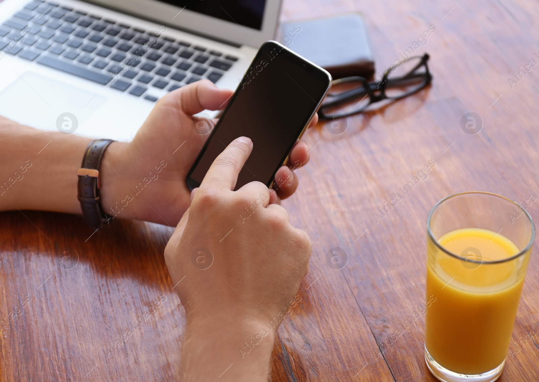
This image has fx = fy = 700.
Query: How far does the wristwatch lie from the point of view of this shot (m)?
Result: approximately 0.608 m
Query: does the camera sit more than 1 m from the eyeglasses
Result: no
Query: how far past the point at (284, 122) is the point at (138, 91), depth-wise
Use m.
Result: approximately 0.124 m
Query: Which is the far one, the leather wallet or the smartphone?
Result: the leather wallet
